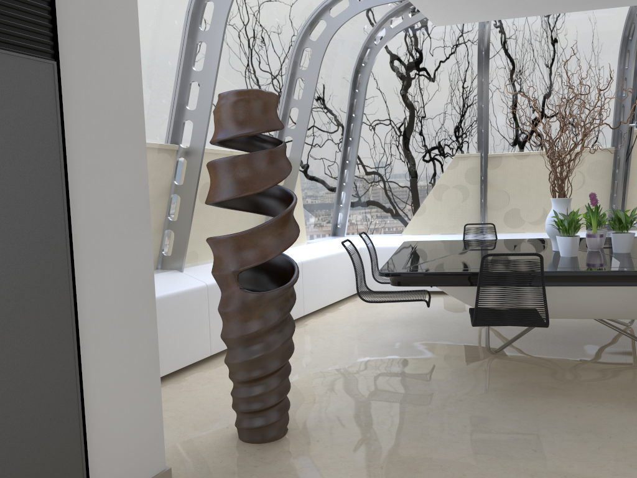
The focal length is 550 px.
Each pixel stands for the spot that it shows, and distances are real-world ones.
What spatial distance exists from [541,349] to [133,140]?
11.6 feet

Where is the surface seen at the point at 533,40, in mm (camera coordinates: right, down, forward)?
(2440, -2256, 6263)

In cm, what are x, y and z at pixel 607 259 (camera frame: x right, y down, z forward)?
(203, 15, 387)

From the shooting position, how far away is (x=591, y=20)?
19.7 feet

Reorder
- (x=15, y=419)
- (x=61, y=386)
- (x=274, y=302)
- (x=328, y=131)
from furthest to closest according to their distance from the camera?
1. (x=328, y=131)
2. (x=274, y=302)
3. (x=61, y=386)
4. (x=15, y=419)

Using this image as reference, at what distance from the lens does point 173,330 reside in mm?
4006

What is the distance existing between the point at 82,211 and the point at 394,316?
13.6 feet

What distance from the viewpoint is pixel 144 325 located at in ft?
7.93

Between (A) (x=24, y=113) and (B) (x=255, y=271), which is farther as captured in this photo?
(B) (x=255, y=271)

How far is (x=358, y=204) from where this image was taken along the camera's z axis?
748cm

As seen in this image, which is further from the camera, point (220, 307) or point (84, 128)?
point (220, 307)

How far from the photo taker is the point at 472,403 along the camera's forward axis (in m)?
3.33

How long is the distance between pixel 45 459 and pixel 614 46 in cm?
668

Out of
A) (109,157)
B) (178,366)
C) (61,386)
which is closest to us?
(61,386)

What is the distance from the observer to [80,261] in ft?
6.97

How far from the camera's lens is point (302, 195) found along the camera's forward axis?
6551 mm

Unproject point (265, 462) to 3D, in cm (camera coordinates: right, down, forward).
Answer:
(-26, 108, 268)

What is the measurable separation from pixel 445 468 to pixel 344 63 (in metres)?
5.02

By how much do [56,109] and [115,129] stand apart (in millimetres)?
292

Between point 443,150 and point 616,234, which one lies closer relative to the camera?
point 616,234

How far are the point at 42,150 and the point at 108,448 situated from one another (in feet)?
3.96

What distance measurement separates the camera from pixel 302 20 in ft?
17.5

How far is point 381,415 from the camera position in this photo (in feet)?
10.5
